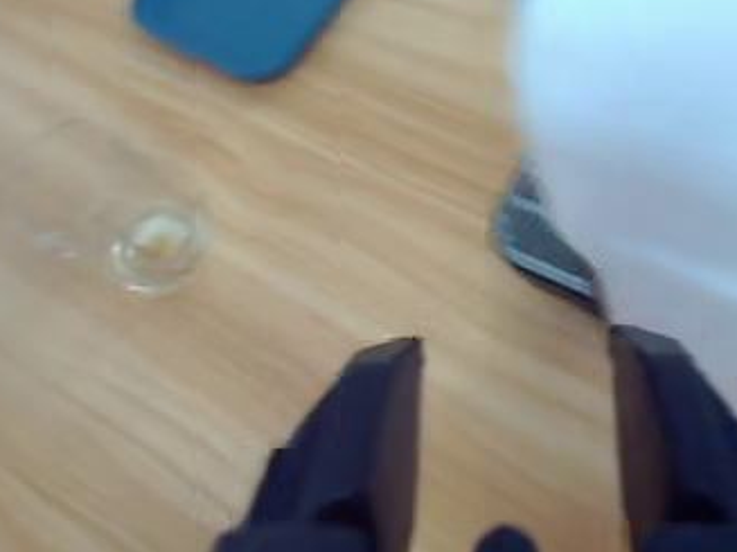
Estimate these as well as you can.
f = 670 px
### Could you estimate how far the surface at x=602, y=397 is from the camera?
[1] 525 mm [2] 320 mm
2

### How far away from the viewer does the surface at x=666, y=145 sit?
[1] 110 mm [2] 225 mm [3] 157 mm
3

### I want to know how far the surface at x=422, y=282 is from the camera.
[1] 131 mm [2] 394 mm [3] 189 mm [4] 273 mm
2

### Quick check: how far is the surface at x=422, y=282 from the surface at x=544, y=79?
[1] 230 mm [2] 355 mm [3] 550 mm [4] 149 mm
1

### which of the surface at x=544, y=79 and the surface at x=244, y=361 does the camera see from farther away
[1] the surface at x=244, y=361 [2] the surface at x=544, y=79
1

